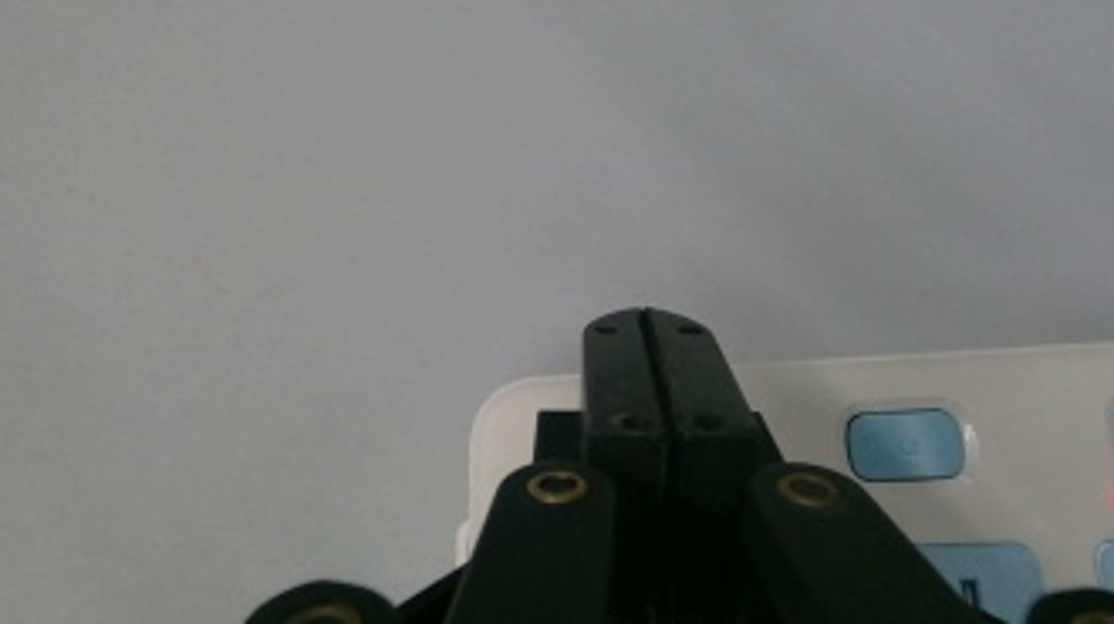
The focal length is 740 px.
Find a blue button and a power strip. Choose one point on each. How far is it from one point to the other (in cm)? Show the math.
Blue button: at (903, 443), depth ~ 11.7 cm
Power strip: at (1007, 426), depth ~ 11.5 cm
Offset across the image ~ 1.6 cm
Depth offset = 11.7 - 11.5 = 0.2 cm
Total distance = sqrt(offset across the image**2 + depth offset**2) = sqrt(1.6**2 + 0.2**2) = 1.6 cm
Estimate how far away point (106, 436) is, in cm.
17.4
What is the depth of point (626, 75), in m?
0.176
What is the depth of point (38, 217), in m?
0.194
